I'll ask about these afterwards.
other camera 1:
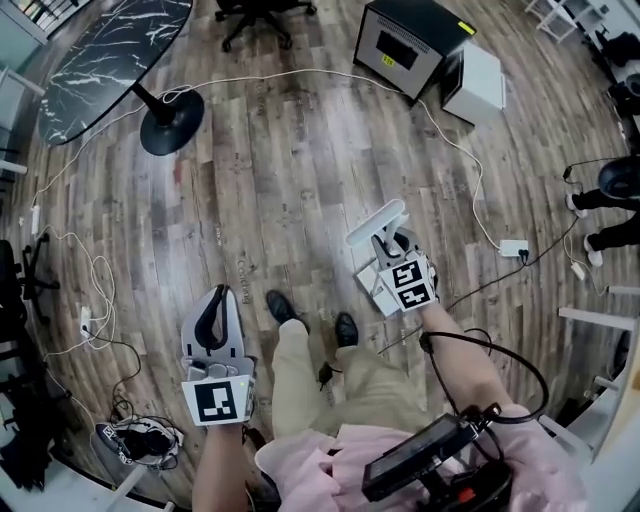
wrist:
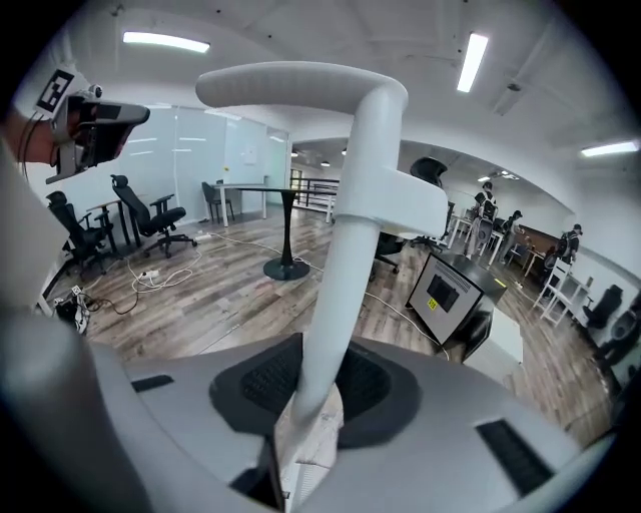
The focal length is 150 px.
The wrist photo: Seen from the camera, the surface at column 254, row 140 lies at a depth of 10 ft.
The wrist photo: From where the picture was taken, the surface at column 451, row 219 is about 9 ft away.
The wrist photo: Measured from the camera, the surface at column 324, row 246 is 6 ft away.
